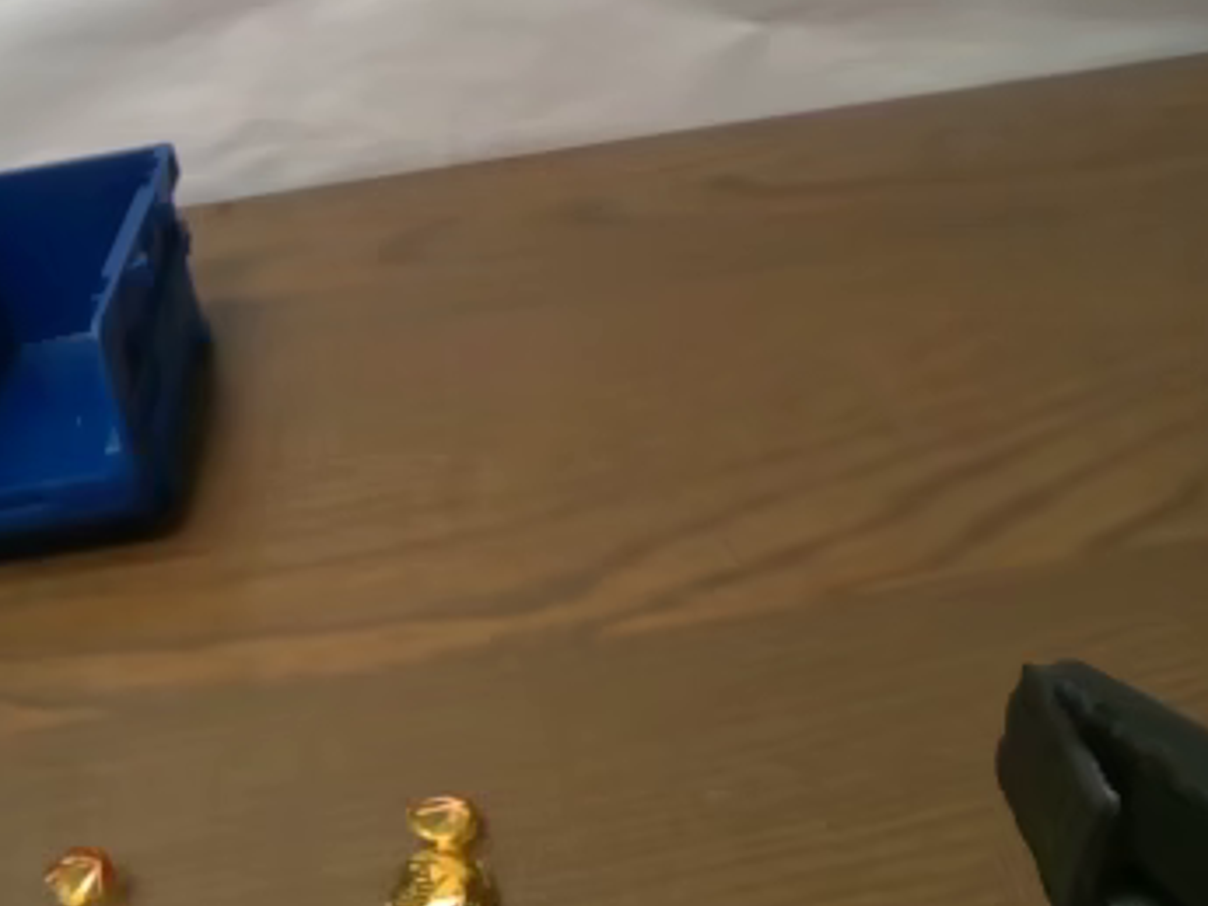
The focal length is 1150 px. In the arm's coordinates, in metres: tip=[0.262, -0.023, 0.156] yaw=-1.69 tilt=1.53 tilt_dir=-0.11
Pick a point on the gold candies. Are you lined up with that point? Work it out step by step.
Gold candies: at (435, 872)
Where the gripper would land if lowered vertically: below the picture
Offset right in the picture ≈ -0.035 m
Offset up in the picture ≈ 0.087 m
Picture right, in the arm's axes = (cos(yaw), sin(yaw)) = (cos(-1.69), sin(-1.69)) = (-0.119, -0.993)
Picture up, in the arm's axes = (-sin(yaw), cos(yaw)) = (0.993, -0.119)
Move = offset right · picture right + offset up · picture up = -0.035 · (-0.119, -0.993) + 0.087 · (0.993, -0.119) = (0.091, 0.024) m
Goal = tip + move = (0.262, -0.023) + (0.091, 0.024) = (0.353, 0.001) m
Length of the move = √(0.091² + 0.024²) = 0.094 m
Lined up (within 0.02 m)? 0.094 ≥ 0.02, so no
